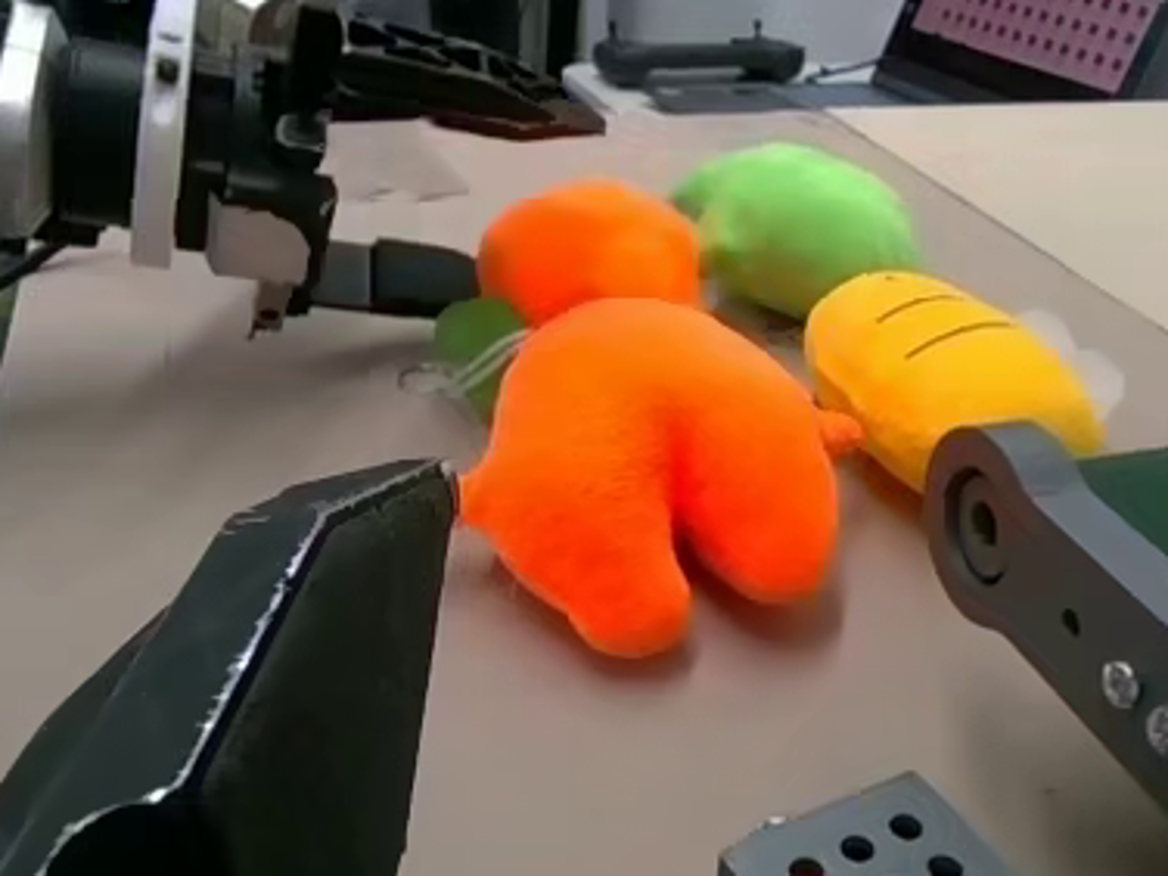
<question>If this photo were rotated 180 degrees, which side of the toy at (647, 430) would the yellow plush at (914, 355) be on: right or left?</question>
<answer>Left.</answer>
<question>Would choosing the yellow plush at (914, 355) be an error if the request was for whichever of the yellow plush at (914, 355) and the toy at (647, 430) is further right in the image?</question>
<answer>No.</answer>
